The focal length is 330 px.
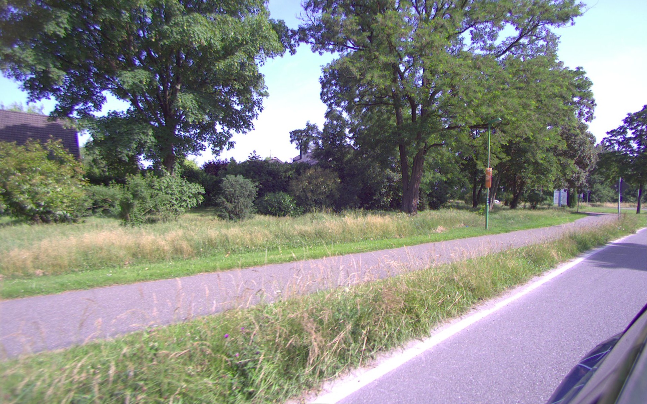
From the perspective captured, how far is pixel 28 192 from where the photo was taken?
433 inches

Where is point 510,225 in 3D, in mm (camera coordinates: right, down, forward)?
(10022, 1397, 17514)

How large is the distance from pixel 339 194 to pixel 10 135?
22.6 meters

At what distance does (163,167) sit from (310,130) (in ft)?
47.4

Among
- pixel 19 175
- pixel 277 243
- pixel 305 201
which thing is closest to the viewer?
pixel 277 243

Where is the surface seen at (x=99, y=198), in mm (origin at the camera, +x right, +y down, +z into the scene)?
(-7522, -1, 11447)

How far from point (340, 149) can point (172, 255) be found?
923 inches

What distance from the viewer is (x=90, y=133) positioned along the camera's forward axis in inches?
576

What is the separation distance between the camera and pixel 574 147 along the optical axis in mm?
28202

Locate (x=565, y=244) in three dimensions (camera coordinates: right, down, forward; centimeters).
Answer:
(654, 118, 886)

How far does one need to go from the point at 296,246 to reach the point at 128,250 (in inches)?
158

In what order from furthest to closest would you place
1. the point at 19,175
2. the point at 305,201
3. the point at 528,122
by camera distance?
1. the point at 305,201
2. the point at 528,122
3. the point at 19,175

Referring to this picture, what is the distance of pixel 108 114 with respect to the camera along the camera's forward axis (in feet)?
49.1

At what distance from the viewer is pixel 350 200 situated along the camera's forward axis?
2283 centimetres

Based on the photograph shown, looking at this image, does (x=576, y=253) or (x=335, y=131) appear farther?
(x=335, y=131)

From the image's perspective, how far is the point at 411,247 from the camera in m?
10.0

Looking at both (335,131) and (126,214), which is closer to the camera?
(126,214)

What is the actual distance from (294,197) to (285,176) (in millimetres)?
8704

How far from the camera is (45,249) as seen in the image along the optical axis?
251 inches

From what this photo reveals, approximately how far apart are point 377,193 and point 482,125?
963cm

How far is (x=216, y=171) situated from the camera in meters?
28.5

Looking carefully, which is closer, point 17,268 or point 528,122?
point 17,268

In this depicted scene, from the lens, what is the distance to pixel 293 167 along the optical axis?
3001 centimetres
